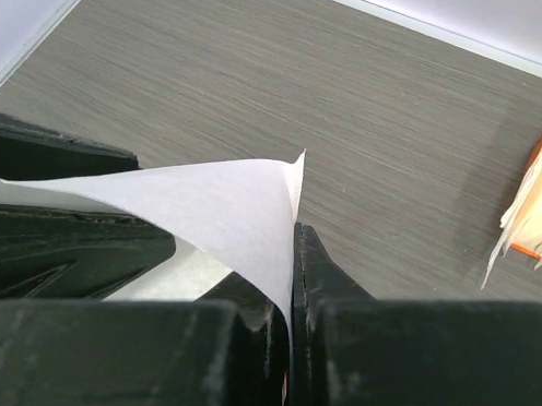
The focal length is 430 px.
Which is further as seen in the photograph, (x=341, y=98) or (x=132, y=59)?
(x=132, y=59)

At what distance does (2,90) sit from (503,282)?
2.360 feet

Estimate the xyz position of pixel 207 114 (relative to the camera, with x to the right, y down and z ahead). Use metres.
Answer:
(-0.086, -0.121, 0.580)

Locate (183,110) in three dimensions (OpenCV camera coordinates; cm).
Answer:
(-11.9, -12.6, 58.7)

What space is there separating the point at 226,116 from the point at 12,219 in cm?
48.2

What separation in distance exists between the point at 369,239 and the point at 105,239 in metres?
0.401

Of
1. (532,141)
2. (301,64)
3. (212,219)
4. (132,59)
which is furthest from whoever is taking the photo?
(132,59)

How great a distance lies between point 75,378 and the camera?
0.032m

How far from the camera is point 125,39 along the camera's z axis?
0.644 m

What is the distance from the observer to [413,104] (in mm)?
544

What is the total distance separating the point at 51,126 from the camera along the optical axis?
60.6cm

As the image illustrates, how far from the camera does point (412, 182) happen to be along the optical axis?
0.508 metres

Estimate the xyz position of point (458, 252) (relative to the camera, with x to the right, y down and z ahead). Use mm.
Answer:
(212, 56, 472)

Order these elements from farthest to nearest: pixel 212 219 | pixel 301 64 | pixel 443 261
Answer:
pixel 301 64, pixel 443 261, pixel 212 219

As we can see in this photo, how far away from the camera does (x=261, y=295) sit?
86mm

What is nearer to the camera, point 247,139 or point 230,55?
point 247,139

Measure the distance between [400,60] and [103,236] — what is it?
0.538 metres

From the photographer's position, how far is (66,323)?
0.035 metres

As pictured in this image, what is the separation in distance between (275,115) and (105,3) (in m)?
0.352

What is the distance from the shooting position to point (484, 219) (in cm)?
48.0

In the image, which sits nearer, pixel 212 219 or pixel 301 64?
pixel 212 219

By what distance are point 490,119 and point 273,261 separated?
51.4cm

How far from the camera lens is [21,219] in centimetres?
10.9
